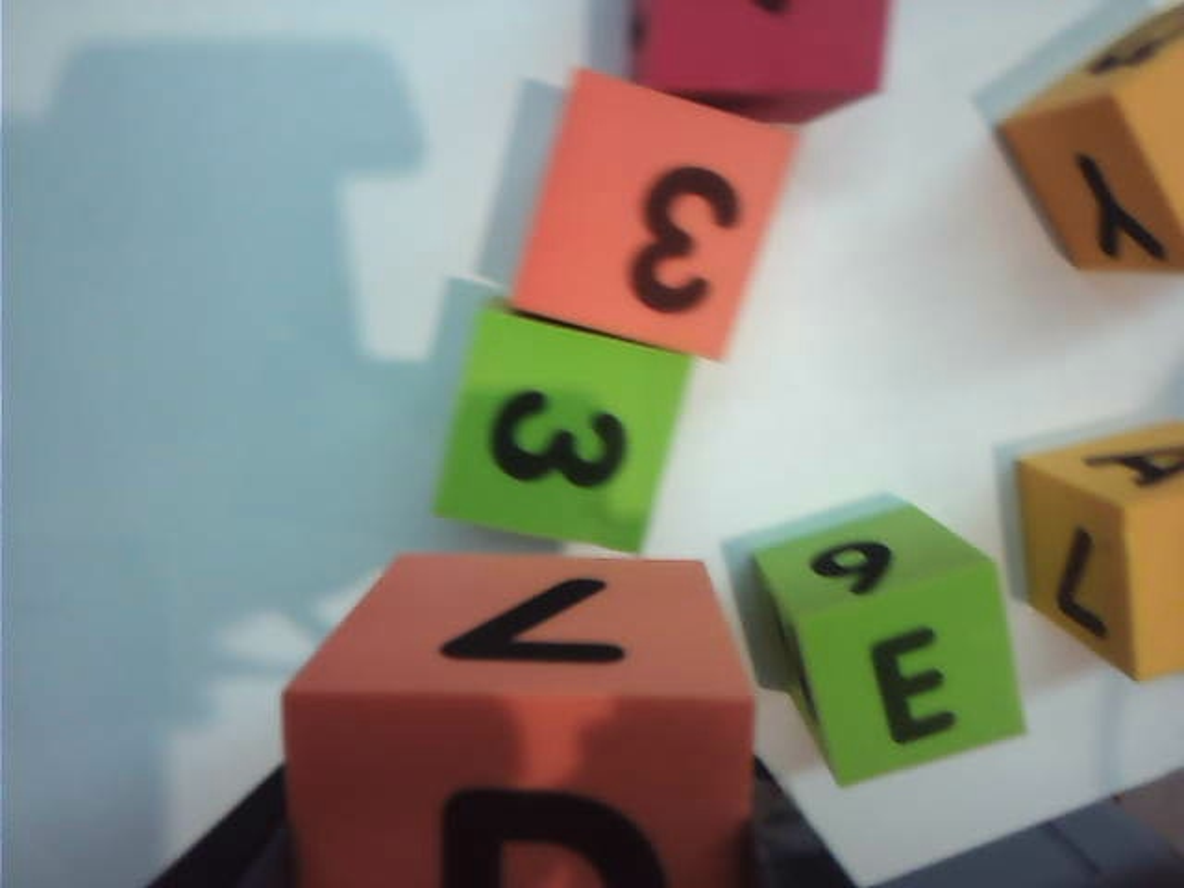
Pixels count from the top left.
For the shortest reach from an image edge to the green D-and-E cube at (890, 605), should the arm enter from the right or left edge?
Right.
If the photo were flipped upside down, which of the red block at (766, 60) or the green D-and-E cube at (890, 605) would end up nearer the bottom edge?
The red block.
